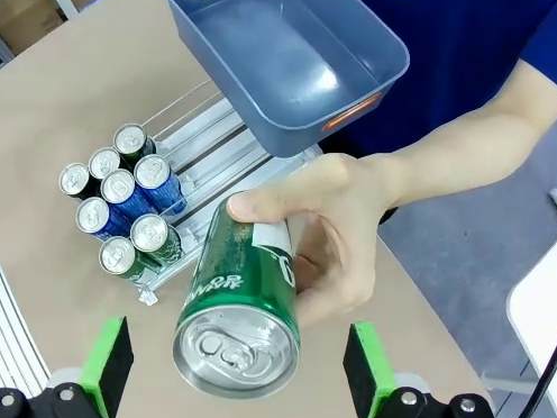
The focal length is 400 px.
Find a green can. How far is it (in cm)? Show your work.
Location: (118, 257)
Endpoints: (117, 274), (137, 250)
Apparent span = sqrt((137 - 117)^2 + (274 - 250)^2) = 31 px
True span: about 4.2 cm
Depth = focal length * true span / apparent span = 400 * 4.2 / 31 = 54.2 cm
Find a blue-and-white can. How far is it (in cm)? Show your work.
Location: (156, 178)
Endpoints: (146, 195), (176, 176)
Apparent span = sqrt((176 - 146)^2 + (195 - 176)^2) = 36 px
True span: about 4.9 cm
Depth = focal length * true span / apparent span = 400 * 4.9 / 36 = 54.4 cm
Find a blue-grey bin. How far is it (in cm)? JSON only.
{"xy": [301, 57], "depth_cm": 51.0}
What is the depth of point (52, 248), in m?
0.69
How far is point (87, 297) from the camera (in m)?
0.66
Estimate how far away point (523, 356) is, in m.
1.34
